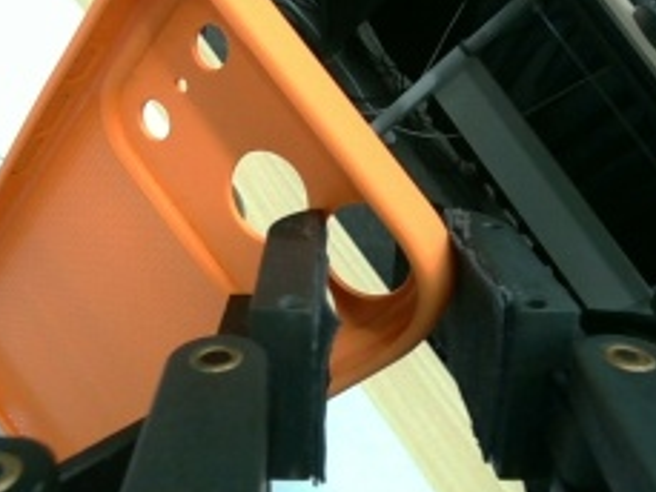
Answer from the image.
Query: distance camera the orange phone case @ <153, 227>
Result: 4.4 inches
Query: Find the depth of pixel <454, 135>.
Result: 71.8 inches
Query: Find the distance between pixel <41, 421> and the camera.
Result: 6.6 inches
Query: Next, the distance between pixel <625, 244> and pixel <104, 95>.
Result: 68.6 inches
Query: What's the depth to pixel <104, 95>?
Result: 4.1 inches
